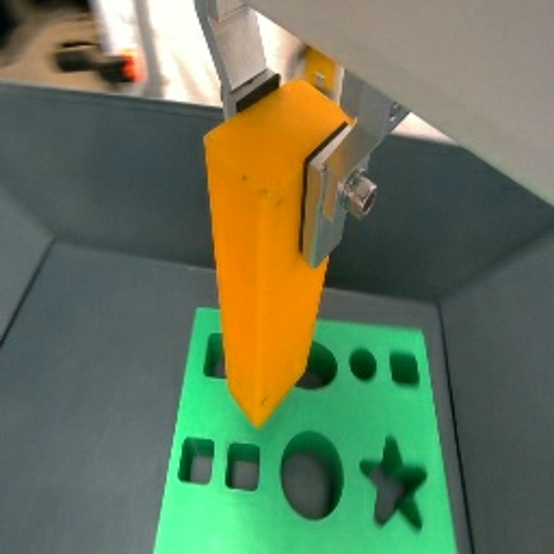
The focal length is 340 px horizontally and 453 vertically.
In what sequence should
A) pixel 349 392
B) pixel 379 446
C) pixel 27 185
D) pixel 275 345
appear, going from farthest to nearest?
pixel 27 185
pixel 349 392
pixel 379 446
pixel 275 345

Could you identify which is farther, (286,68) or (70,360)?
(286,68)

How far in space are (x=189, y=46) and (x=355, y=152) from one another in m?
0.348

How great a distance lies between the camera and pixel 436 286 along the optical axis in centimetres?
39.7

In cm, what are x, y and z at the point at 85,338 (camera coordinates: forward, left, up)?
(37.9, 20.9, -5.2)

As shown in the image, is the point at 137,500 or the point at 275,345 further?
the point at 137,500

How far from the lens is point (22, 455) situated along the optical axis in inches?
12.75

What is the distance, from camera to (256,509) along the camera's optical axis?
0.871 ft

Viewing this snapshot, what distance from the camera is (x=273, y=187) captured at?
0.111 metres

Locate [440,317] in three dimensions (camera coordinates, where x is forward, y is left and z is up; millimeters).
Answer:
(404, -204, -36)

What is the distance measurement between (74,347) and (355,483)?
31.2cm

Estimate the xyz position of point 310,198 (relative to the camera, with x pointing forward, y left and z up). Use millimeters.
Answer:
(119, -14, 21)

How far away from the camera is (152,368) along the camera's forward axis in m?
0.366

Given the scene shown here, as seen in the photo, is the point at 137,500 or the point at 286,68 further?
the point at 286,68

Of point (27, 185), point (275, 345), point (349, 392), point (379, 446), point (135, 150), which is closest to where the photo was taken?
point (275, 345)

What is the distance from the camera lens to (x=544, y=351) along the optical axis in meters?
0.308

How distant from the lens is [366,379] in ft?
1.144

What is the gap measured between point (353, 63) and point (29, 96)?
1.262 feet

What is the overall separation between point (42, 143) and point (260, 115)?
1.142 feet

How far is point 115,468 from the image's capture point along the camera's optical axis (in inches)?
12.66

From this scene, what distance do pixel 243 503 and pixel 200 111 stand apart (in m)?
0.271

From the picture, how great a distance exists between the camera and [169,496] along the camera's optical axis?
0.878 ft

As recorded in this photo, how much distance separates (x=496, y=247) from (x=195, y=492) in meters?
0.349
